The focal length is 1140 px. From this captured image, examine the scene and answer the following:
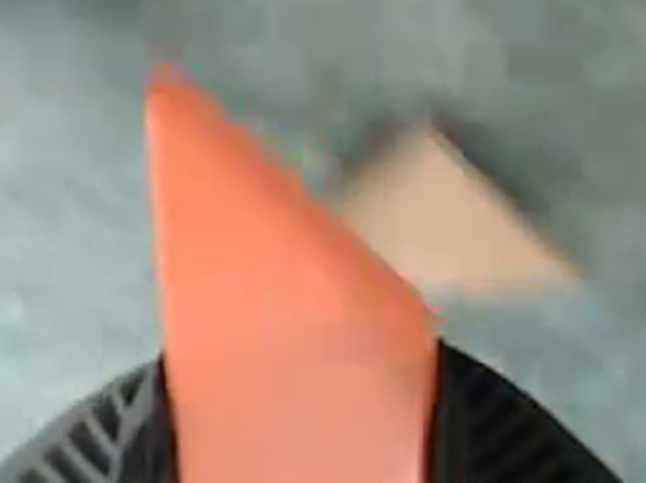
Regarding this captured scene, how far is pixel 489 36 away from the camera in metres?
0.145

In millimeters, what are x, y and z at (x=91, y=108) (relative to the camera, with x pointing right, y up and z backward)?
(-29, 17, -144)

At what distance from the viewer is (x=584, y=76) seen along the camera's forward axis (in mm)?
149

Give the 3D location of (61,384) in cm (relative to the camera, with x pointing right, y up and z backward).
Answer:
(-3.9, -2.1, -16.9)

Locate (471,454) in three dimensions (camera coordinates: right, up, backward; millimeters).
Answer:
(14, -20, -107)

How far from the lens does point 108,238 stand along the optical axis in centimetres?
15.5

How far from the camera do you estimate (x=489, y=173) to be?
15.6cm

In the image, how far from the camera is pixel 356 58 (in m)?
0.145

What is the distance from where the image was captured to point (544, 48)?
14.7 cm

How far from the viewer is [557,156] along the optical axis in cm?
15.4

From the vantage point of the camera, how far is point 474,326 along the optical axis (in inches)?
6.67

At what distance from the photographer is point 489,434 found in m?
0.110
